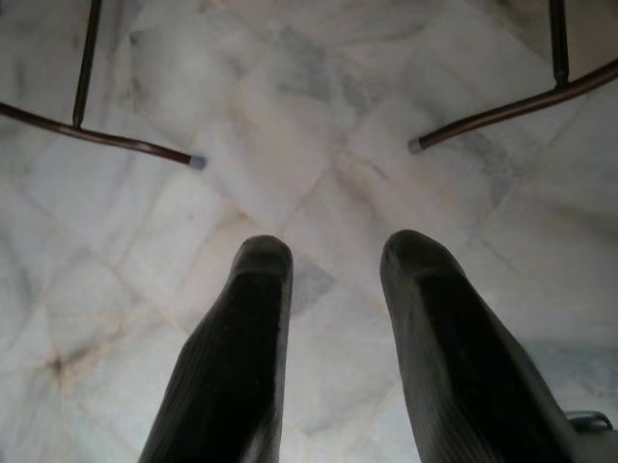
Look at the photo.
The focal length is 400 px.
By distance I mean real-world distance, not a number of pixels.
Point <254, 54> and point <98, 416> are 789 mm apart.
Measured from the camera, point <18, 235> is 878 mm away.
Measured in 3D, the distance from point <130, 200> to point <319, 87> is 455 mm.
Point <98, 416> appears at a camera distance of 748 mm.
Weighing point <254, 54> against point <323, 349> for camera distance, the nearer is point <323, 349>.
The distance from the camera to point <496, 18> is 763 mm.
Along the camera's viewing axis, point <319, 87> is 782 mm out.
